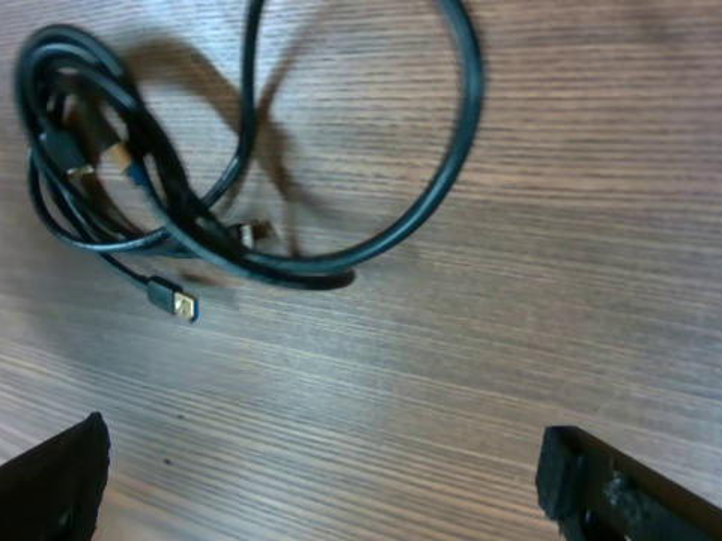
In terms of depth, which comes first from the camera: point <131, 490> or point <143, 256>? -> Point <143, 256>, I think.
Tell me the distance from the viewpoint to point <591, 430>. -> Roughly 8.1 in.
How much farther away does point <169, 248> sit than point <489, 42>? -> 2.8 in.
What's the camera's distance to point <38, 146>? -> The depth is 8.8 in.
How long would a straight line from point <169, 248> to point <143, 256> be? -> Around 1.0 in.
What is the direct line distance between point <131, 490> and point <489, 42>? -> roughly 14.5 in
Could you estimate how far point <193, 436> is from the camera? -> I'd estimate 11.7 in.
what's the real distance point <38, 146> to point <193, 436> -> Roughly 7.3 in in a straight line.
